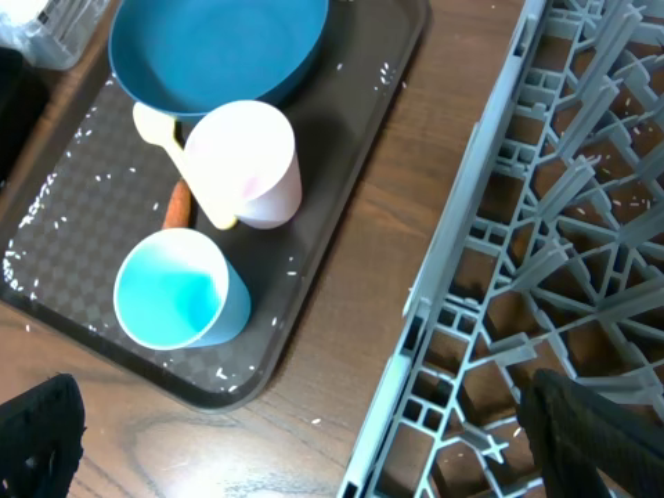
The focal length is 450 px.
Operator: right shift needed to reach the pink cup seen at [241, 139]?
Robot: no
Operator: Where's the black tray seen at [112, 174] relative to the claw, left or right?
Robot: left
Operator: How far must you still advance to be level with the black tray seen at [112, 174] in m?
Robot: ~0.334 m
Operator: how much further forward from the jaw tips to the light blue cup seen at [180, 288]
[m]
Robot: ~0.222 m
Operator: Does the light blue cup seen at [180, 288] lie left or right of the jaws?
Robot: left
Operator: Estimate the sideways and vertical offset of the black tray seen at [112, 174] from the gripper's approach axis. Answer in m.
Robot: 0.172 m left / 0.041 m down
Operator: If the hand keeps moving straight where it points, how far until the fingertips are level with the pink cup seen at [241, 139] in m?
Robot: ~0.262 m
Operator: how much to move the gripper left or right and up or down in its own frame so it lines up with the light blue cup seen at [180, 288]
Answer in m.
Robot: 0.087 m left / 0.098 m down
